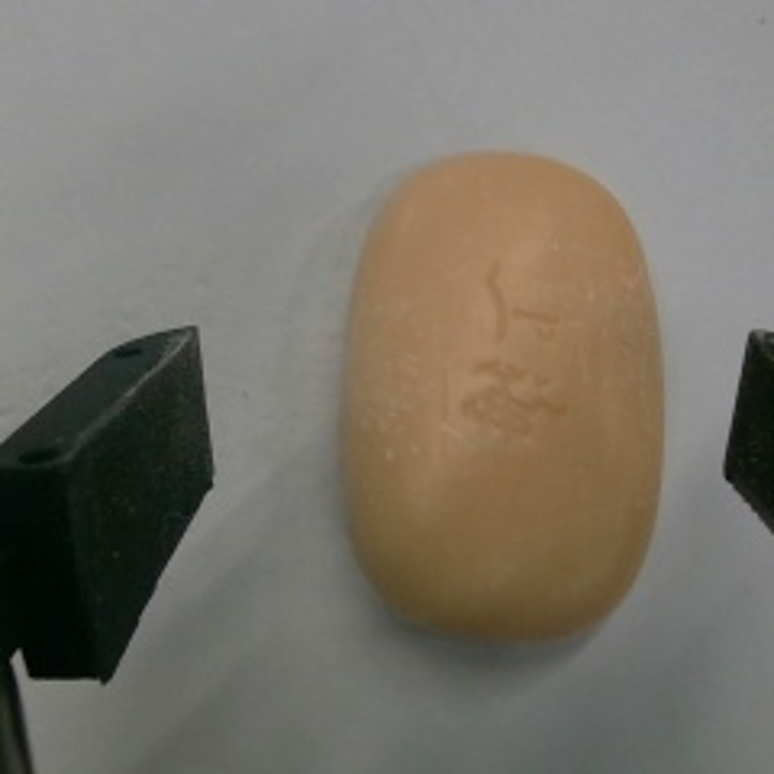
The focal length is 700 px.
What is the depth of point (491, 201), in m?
0.131
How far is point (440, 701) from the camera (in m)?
0.128
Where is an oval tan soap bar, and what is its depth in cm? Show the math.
Position in the image: (504, 372)
Endpoints: (503, 153), (503, 640)
Apparent span = 640 − 153 = 487 px
Real span ≈ 9.1 cm
Depth = focal length × real span ÷ apparent span = 700 × 9.1 ÷ 487 = 13.1 cm
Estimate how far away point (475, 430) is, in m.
0.116
